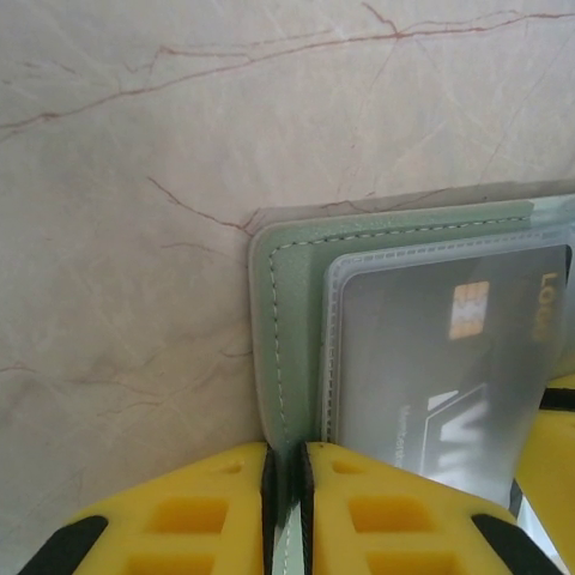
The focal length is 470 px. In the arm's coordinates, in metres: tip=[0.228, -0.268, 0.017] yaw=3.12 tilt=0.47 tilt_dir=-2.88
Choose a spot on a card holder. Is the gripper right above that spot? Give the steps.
Card holder: pixel (279, 347)
Where the gripper would land: (288, 466)
Offset right in the image ≈ -0.003 m
Offset up in the image ≈ 0.028 m
Image right, in the arm's axes = (cos(yaw), sin(yaw)) = (cos(3.12), sin(3.12)) = (-1.000, 0.022)
Image up, in the arm's axes = (-sin(yaw), cos(yaw)) = (-0.022, -1.000)
Move = offset right × image right + offset up × image up = -0.003 × (-1.000, 0.022) + 0.028 × (-0.022, -1.000) = (0.002, -0.028) m
Goal = tip + move = (0.228, -0.268) + (0.002, -0.028) = (0.230, -0.296) m
Distance to move = √(0.002² + (-0.028)²) = 0.028 m
Lined up (within 0.02 m)? 0.028 ≥ 0.02, so no
